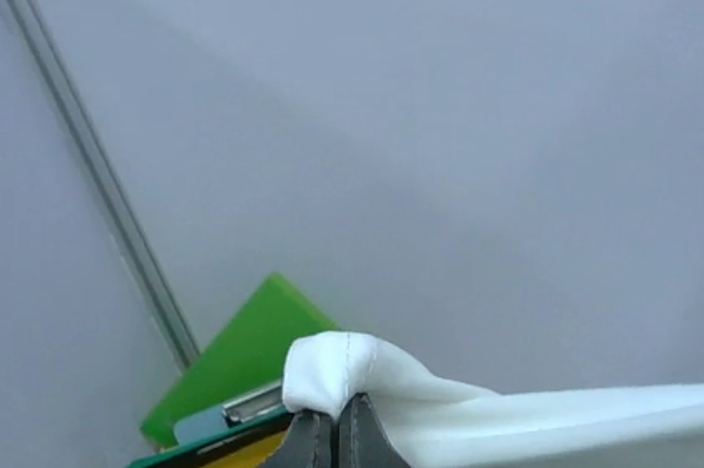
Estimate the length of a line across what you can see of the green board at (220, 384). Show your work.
Real size ~ 24.9 cm
Edges: (159, 445), (307, 298)
Size in pixels = sqrt((307 - 159)**2 + (445 - 298)**2) = 209 px
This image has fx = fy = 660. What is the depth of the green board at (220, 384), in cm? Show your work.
Depth = focal length * real size / size in pixels = 660 * 24.9 / 209 = 78.6 cm
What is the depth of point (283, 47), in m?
0.768
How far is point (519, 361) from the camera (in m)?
0.938
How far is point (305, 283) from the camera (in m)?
0.888
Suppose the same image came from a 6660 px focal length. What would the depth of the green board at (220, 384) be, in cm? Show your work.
Depth = focal length * real size / size in pixels = 6660 * 24.9 / 209 = 793.5 cm
